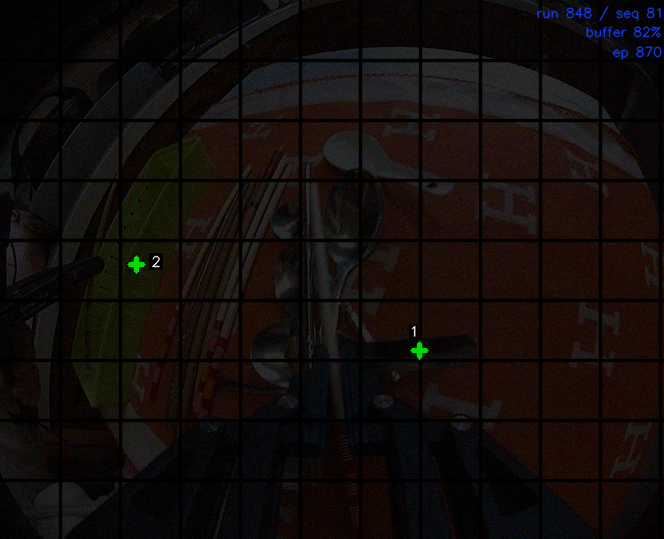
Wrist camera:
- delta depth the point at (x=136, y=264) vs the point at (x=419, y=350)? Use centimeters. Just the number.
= 8.8
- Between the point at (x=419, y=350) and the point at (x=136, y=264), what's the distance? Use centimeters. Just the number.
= 23.8
